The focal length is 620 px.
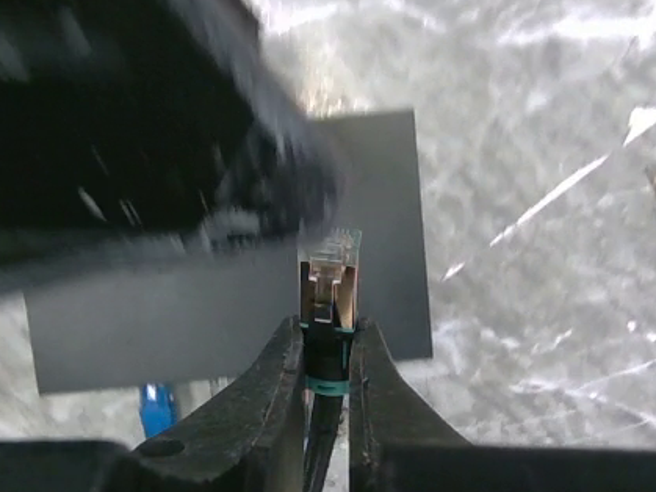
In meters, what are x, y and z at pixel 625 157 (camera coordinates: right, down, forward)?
(0.130, -0.039, 0.265)

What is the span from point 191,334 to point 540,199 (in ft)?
0.518

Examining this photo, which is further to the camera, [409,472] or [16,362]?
[16,362]

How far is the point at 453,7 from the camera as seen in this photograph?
0.261 meters

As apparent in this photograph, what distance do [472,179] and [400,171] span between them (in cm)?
4.3

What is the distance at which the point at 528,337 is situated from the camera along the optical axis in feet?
0.885

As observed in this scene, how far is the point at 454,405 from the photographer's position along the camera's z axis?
0.272 m

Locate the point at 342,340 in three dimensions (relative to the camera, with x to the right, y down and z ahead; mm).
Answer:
(3, 20, 127)

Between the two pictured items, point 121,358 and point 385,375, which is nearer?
point 385,375

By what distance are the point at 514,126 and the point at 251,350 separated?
0.146m

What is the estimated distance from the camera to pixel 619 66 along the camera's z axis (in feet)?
0.860

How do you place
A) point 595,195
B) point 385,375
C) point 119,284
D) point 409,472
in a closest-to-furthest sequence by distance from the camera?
point 409,472 → point 385,375 → point 119,284 → point 595,195

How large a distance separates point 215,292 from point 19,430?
4.55 inches

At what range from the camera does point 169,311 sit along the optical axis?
0.244 meters

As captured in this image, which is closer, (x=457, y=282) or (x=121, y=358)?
(x=121, y=358)

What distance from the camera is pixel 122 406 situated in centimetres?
27.3

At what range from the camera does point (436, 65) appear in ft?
0.861

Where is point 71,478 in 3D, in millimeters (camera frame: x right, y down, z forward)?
(-14, 13, 33)

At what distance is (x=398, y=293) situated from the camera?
0.243 m

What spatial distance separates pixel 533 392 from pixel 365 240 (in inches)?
4.21

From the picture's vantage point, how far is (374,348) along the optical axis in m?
0.119

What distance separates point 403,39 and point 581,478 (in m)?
0.251

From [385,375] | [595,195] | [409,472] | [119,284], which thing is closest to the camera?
[409,472]
